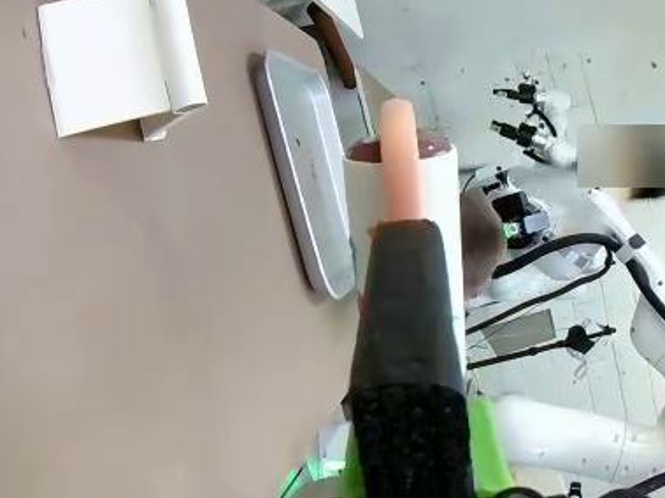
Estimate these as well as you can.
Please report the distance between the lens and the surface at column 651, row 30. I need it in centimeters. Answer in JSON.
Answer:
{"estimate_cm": 346.4}
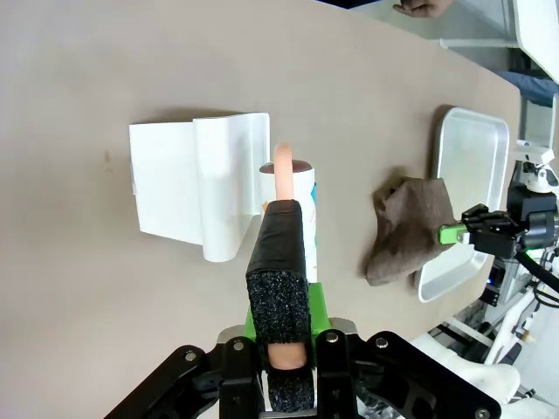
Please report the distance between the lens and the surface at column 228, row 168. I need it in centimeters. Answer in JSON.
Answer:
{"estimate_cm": 22.0}
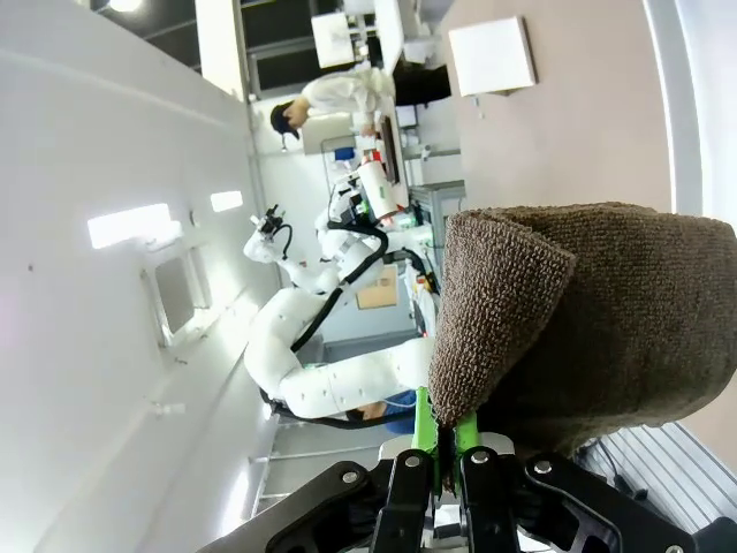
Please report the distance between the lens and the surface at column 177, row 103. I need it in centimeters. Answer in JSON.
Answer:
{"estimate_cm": 349.9}
